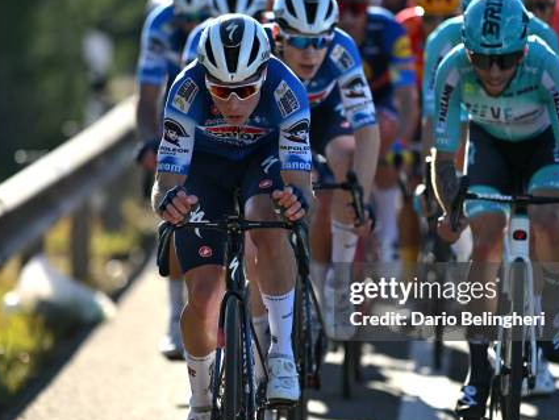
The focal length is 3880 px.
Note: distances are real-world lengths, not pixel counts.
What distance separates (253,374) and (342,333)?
19.3 feet

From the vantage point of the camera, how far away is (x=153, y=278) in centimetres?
2840

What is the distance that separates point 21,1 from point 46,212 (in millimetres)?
24024

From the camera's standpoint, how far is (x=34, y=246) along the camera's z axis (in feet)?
83.1

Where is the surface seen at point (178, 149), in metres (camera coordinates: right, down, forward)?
(-0.43, -0.26, 16.48)

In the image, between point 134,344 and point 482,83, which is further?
point 134,344

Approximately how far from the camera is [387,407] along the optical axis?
2019 cm

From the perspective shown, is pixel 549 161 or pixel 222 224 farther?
pixel 549 161

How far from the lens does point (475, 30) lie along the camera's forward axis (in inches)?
693

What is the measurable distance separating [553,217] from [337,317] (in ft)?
10.7

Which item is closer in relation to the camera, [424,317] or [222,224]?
[222,224]

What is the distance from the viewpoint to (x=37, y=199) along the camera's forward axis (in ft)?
77.6

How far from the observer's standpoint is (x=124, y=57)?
2346 inches

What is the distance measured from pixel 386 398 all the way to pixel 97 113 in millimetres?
17134

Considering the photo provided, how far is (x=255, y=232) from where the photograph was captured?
16.7 m

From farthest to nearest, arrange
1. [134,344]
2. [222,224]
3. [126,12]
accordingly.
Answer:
[126,12]
[134,344]
[222,224]

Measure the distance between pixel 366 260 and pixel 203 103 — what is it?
6.49 m

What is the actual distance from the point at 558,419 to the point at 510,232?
1.89 metres

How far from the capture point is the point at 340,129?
21439 millimetres

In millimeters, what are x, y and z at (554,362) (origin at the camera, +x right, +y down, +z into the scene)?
(1543, 856, 21788)

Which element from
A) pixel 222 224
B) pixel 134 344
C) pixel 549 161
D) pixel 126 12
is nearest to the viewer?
pixel 222 224

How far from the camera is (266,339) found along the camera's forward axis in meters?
18.0

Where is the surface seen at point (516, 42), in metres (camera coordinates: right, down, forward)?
(1.07, -0.75, 17.54)
